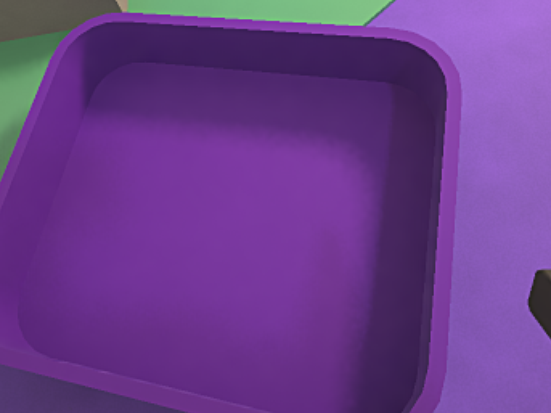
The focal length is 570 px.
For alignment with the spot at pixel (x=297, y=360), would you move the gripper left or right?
right
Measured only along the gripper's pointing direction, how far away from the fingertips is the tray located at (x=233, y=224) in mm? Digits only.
100
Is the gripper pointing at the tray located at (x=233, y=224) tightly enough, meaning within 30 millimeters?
No
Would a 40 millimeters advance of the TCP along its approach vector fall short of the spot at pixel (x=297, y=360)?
Yes
